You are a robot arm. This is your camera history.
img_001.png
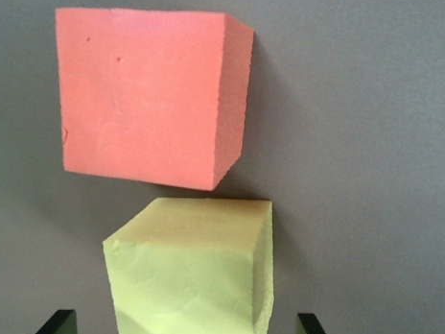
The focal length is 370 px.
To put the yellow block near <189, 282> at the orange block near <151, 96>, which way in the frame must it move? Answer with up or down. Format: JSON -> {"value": "up"}
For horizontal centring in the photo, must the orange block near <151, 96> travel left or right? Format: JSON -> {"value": "right"}
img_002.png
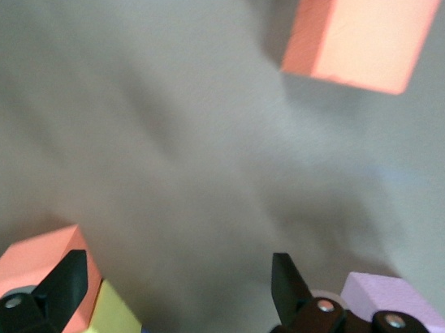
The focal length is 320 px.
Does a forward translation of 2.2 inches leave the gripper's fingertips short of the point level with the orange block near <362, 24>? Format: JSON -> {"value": false}
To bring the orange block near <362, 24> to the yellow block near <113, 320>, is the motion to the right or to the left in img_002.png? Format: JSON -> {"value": "left"}
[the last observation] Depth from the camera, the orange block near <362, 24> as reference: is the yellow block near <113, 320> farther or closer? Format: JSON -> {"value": "farther"}
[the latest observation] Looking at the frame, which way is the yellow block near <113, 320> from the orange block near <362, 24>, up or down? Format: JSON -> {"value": "down"}
